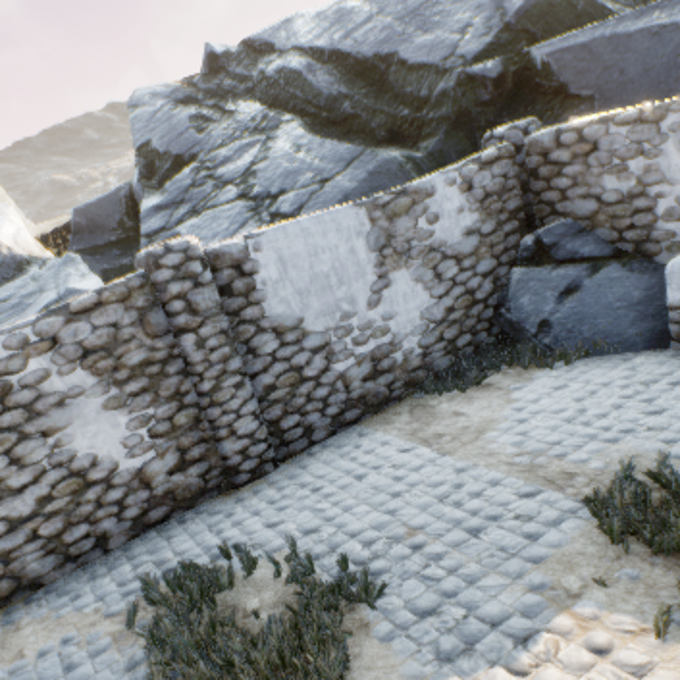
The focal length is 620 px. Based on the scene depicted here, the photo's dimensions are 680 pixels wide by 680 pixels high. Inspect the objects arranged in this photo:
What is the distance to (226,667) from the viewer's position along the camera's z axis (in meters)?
4.58

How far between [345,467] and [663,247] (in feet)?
17.6

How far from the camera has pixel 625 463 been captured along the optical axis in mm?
6217

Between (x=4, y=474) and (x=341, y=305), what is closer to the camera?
(x=4, y=474)

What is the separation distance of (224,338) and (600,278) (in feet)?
18.3

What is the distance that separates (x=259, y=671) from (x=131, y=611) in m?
1.86

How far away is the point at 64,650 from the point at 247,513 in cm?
254

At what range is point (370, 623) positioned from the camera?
4.87m

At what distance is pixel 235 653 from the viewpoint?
4.67m

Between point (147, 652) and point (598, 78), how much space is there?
452 inches

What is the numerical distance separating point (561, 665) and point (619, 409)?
158 inches

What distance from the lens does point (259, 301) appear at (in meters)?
8.19

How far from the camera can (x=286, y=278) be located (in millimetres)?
8392

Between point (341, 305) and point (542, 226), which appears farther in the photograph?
point (542, 226)

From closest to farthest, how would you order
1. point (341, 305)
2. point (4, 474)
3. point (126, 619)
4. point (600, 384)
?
point (126, 619) → point (4, 474) → point (600, 384) → point (341, 305)

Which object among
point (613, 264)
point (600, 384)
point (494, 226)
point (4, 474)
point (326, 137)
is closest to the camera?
point (4, 474)

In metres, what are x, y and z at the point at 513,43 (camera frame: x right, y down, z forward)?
(3.30, -5.59, 13.25)

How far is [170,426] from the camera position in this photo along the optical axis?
765 cm

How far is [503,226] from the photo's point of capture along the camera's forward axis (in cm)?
1033

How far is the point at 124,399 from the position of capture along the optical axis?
734 centimetres

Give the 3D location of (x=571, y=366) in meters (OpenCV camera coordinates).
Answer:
(3.24, 0.44, 8.97)

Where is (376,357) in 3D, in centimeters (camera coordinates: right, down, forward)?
(52, 31, 923)

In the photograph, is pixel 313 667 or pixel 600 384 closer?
pixel 313 667
